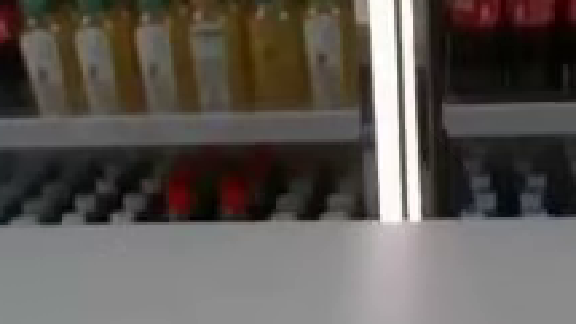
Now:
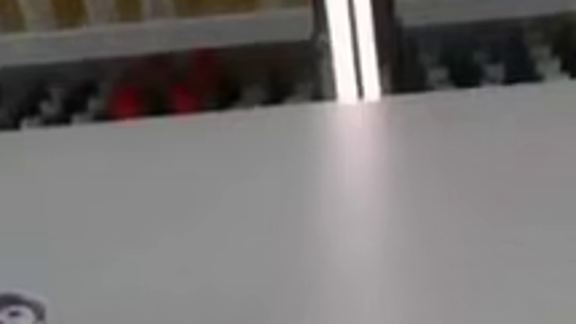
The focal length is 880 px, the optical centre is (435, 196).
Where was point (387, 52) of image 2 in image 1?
[432, 157]
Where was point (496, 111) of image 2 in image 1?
[529, 241]
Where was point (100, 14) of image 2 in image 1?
[161, 104]
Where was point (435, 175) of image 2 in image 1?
[461, 303]
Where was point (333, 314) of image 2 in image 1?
out of view
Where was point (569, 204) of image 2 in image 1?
out of view
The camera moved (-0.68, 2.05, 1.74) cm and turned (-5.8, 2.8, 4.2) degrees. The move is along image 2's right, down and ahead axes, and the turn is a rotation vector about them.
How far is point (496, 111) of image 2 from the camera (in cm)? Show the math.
Same point in image 1: (529, 241)
Lens distortion: small
Corrected for the turn = (529, 241) rotated by (5.8, -2.8, -4.2) degrees = (485, 146)
Shift in y = 146 − 111 = 35 px
Pixels from centre = 146 − 196 = -50 px
Depth = (focal length × move down − pixels from centre × move ahead) ÷ shift = (880 × 2.05 − (-50) × 1.74) ÷ 35 = (1804 − (-87)) ÷ 35 = 1891 ÷ 35 = 54.0 cm
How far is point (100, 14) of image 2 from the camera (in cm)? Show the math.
Same point in image 1: (161, 104)
Lens distortion: small
Corrected for the turn = (161, 104) rotated by (5.8, -2.8, -4.2) degrees = (99, 33)
Shift in y = 33 − 14 = 19 px
Pixels from centre = 33 − 196 = -163 px
Depth = (focal length × move down − pixels from centre × move ahead) ÷ shift = (880 × 2.05 − (-163) × 1.74) ÷ 19 = (1804 − (-283.62)) ÷ 19 = 2087.62 ÷ 19 = 109.9 cm
